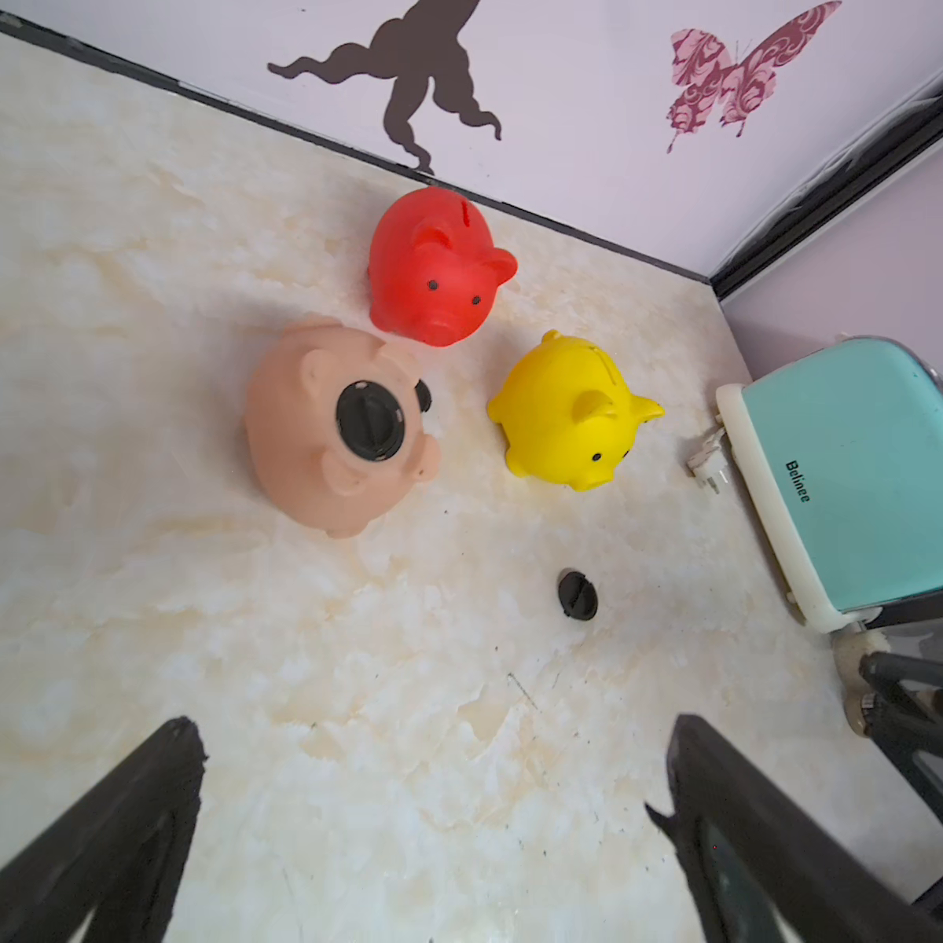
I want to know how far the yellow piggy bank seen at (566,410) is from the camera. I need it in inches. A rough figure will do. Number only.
16
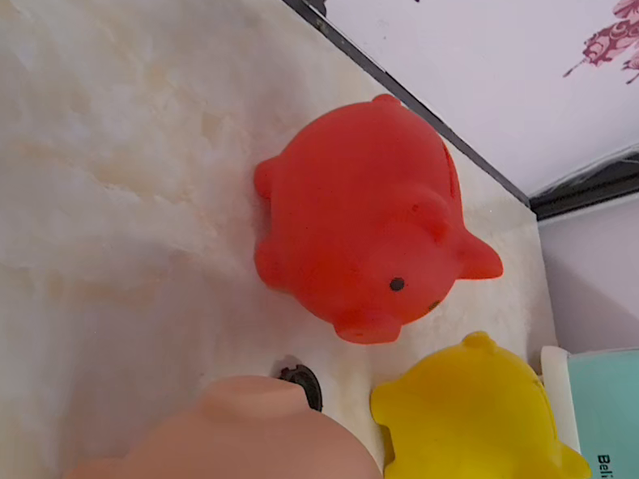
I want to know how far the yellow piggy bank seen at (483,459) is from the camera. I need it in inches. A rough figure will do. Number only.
12
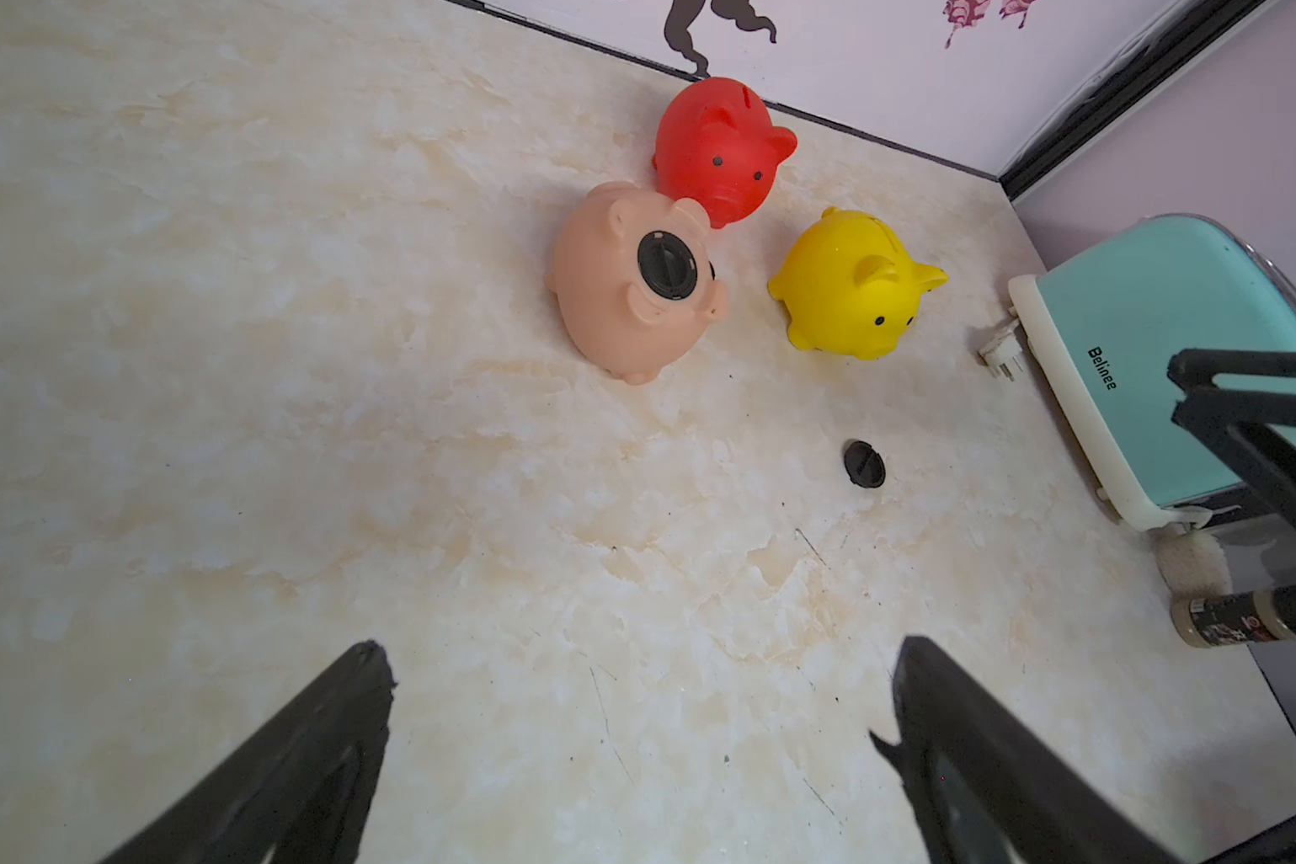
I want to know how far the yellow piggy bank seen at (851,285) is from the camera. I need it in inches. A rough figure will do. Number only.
17
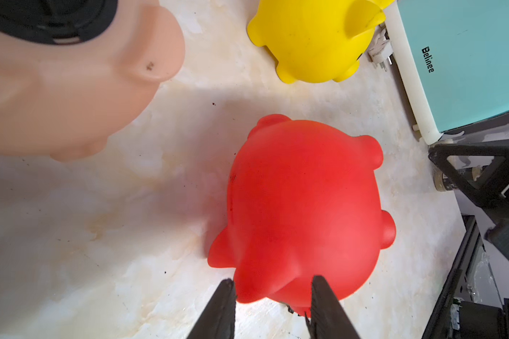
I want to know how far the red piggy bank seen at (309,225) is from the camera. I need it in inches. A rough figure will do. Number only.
5
